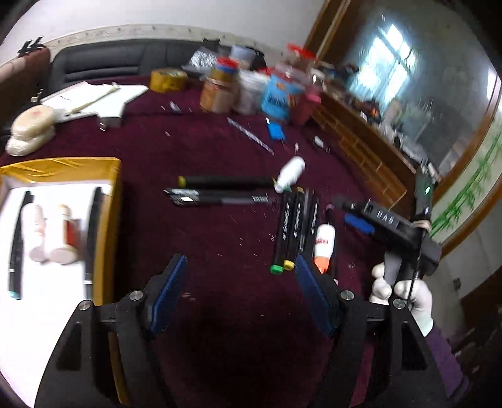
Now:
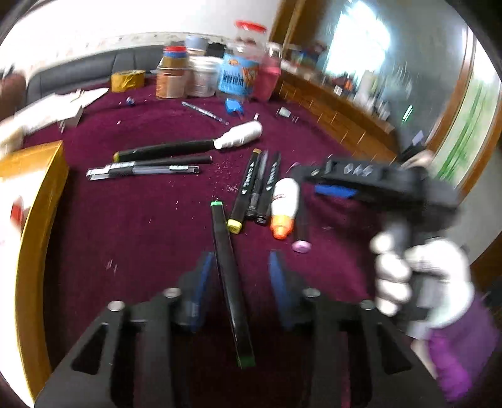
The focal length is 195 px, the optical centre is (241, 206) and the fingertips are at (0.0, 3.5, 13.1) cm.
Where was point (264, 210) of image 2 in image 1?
[309, 252]
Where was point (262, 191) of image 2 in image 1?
[308, 234]
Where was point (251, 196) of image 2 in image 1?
[299, 238]
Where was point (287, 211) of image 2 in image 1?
[328, 255]
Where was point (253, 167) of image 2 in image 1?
[300, 209]
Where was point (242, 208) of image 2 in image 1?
[295, 251]
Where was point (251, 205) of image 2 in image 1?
[300, 246]
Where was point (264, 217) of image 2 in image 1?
[310, 257]
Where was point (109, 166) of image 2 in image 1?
[175, 191]
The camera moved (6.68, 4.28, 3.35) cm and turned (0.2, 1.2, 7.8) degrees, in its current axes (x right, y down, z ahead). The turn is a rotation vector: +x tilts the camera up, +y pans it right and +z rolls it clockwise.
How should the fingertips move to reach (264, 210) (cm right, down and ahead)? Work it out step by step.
Same point in image 1: (309, 252)
Lens distortion: too large to triangulate
Depth ≈ 19.9 cm
Right of the camera = (x − centre x) × depth / focal length = (264 − 241) × 19.9 / 195 = 2.3 cm
Down from the camera = (y − centre y) × depth / focal length = (210 − 206) × 19.9 / 195 = 0.4 cm
From the fingertips = (right, down, depth) − fingertips = (2.3, 0.4, 19.9) − (0.0, 3.5, 13.1) = (2.3, -3.1, 6.8) cm
Would closing now pinch that exact spot? no
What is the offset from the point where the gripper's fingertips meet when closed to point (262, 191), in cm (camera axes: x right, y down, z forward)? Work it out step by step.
Same point in image 1: (308, 234)
Lens distortion: too large to triangulate
Depth ≈ 21.7 cm
Right of the camera = (x − centre x) × depth / focal length = (262 − 241) × 21.7 / 195 = 2.3 cm
Down from the camera = (y − centre y) × depth / focal length = (191 − 206) × 21.7 / 195 = -1.7 cm
From the fingertips = (right, down, depth) − fingertips = (2.3, -1.7, 21.7) − (0.0, 3.5, 13.1) = (2.3, -5.2, 8.6) cm
Would closing now pinch that exact spot? no
